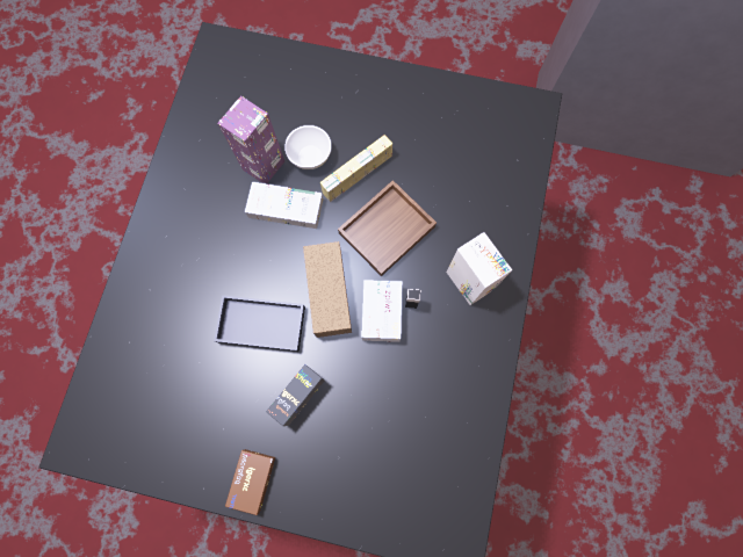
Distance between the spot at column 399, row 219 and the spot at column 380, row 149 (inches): 5
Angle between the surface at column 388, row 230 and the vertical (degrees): 90
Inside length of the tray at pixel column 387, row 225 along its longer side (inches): 5
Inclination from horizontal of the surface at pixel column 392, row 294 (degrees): 0
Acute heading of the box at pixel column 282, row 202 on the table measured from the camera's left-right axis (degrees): 10
